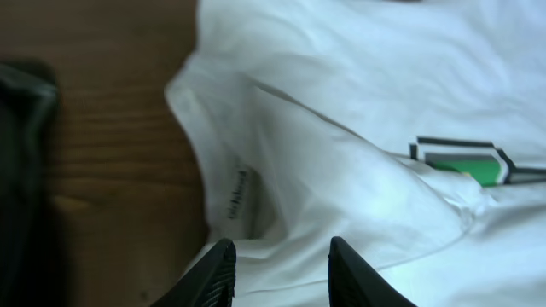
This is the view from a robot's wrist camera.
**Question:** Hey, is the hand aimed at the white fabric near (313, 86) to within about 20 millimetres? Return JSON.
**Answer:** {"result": false}

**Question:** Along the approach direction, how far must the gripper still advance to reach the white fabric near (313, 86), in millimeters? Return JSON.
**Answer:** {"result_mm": 161}

